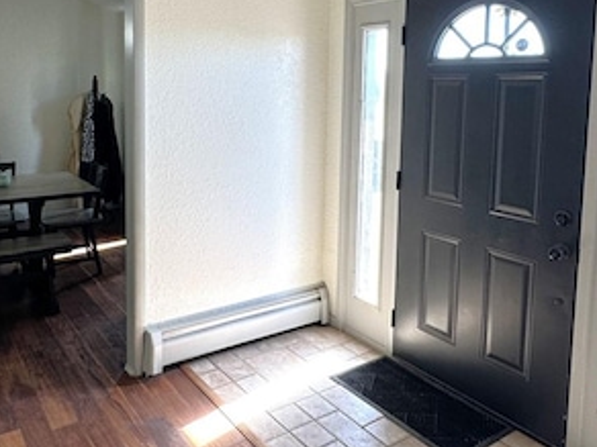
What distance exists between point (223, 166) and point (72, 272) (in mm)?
2039

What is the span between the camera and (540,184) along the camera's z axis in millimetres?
2359

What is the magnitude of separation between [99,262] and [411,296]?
8.44 ft

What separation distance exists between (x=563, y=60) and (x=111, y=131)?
168 inches

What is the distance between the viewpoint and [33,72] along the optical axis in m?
5.07

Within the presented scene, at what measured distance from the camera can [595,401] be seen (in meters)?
2.40

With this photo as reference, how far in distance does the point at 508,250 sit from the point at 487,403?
2.39 feet

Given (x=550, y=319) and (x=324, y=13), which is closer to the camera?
(x=550, y=319)

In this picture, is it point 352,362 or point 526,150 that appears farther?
point 352,362

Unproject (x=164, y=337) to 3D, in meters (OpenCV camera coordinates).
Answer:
(-0.70, 0.56, 2.82)

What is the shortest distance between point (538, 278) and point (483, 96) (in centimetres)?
79

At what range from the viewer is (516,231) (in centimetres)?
249

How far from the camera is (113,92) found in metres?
5.66

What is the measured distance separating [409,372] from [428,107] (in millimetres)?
1360

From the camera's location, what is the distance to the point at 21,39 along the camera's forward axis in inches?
193

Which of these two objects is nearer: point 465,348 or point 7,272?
point 465,348

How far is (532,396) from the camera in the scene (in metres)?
2.59

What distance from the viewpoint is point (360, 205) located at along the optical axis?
3.23m

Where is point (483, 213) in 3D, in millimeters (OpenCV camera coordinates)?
(797, -77, 2586)

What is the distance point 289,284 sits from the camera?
11.1ft

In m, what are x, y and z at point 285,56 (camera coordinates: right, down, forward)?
(-0.09, -0.95, 2.95)

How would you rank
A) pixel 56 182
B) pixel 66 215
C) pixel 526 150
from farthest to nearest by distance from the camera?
pixel 66 215 > pixel 56 182 > pixel 526 150

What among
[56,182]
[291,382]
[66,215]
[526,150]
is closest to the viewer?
[526,150]
